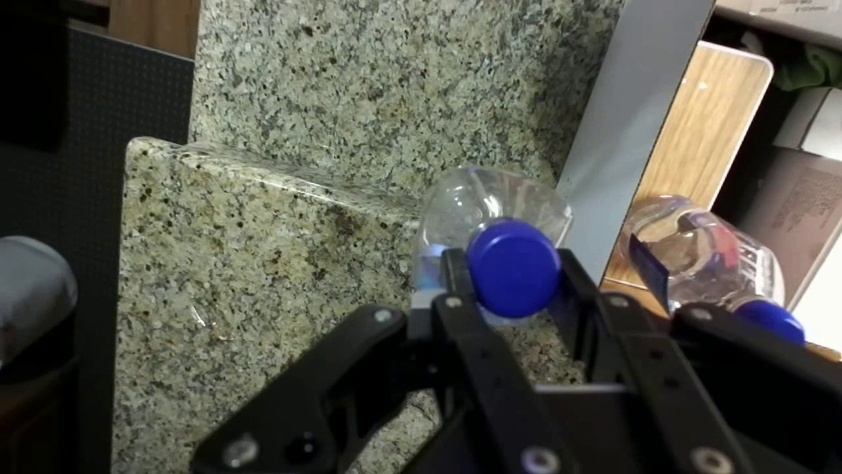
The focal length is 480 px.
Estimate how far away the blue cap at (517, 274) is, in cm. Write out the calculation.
True span ≈ 3.3 cm
Edges: (501, 217), (529, 316)
Span in pixels = sqrt((529 - 501)^2 + (316 - 217)^2) = 103 px
Distance = focal length * true span / span in pixels = 480 * 3.3 / 103 = 15.4 cm
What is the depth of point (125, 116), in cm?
150.0
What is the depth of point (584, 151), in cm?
49.1
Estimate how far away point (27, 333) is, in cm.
150.3
